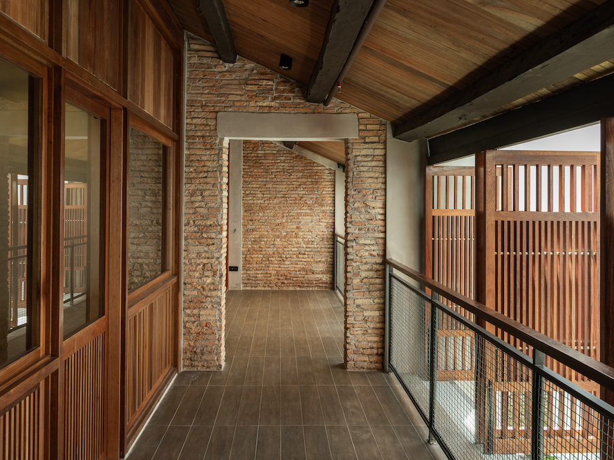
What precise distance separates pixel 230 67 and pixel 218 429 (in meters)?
3.26

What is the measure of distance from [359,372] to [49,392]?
3071mm

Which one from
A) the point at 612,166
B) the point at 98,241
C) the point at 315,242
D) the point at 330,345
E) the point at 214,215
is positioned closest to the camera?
the point at 612,166

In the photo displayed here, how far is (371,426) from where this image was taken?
329cm

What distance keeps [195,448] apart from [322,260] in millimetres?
6341

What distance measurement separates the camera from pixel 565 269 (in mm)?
3843

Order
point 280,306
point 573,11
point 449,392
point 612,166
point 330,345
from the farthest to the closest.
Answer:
point 280,306, point 330,345, point 449,392, point 612,166, point 573,11

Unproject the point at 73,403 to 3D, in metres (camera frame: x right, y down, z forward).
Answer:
(-1.20, 0.89, 2.19)

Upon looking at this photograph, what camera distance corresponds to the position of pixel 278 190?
9.10 meters

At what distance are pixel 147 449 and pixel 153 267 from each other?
1.34m

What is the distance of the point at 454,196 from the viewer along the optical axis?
15.0ft

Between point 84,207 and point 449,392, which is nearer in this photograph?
point 84,207

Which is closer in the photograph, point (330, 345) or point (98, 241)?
point (98, 241)

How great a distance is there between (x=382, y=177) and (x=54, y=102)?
3.16m

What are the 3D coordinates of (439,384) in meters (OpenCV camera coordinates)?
(1.01, 1.17, 3.38)

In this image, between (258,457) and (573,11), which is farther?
(258,457)

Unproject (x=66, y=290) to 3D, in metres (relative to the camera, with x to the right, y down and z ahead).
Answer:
(-1.23, 0.31, 2.14)

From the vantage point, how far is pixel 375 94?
3660 mm

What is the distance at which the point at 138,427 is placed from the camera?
3091 millimetres

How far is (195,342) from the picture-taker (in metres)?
4.30

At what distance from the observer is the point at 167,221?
153 inches

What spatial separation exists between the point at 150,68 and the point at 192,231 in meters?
1.63

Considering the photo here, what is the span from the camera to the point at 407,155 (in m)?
4.35
